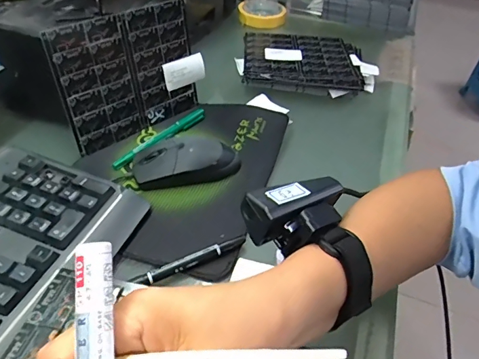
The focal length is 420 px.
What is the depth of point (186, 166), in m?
0.427
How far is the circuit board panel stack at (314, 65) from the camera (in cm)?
66.1
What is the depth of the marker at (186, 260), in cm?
36.0
